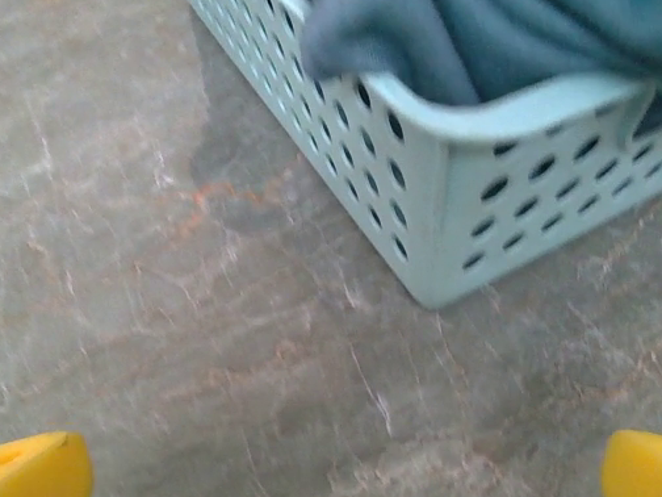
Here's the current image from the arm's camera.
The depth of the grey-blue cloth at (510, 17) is 99 mm.
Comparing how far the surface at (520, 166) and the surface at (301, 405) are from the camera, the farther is the surface at (301, 405).
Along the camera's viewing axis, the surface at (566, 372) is 152 mm out.
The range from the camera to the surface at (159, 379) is 164 mm.
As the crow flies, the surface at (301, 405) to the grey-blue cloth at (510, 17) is 116 mm.
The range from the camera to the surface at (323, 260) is 187 mm.
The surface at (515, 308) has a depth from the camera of 167 mm.
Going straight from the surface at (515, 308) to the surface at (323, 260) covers 68 mm.
